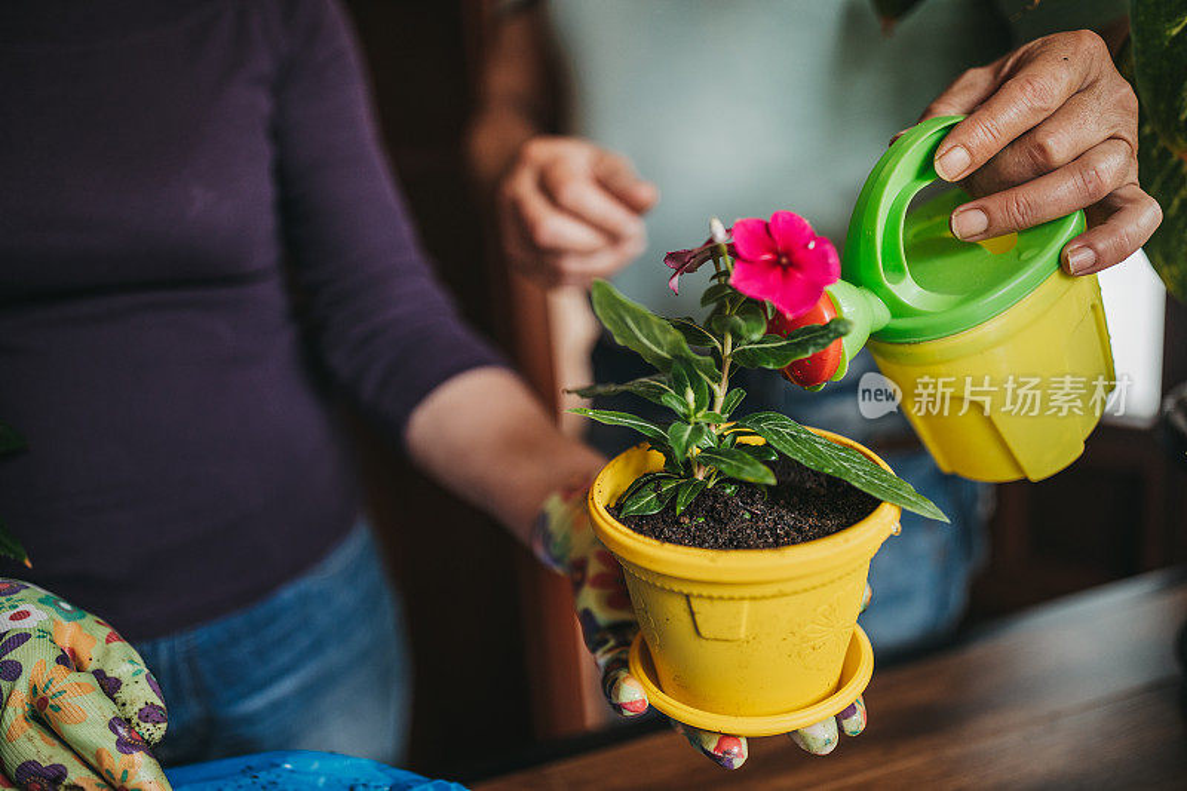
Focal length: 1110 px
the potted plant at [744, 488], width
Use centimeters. 13.8 centimeters.
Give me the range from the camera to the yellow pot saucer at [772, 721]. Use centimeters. 46.9 centimeters.
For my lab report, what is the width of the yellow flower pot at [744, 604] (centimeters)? 12.3 centimeters.
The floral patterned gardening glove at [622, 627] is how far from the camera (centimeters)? 56.2 centimeters.
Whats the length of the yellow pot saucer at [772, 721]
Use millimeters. 94 millimeters.
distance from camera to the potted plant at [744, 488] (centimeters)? 48.4 centimeters.
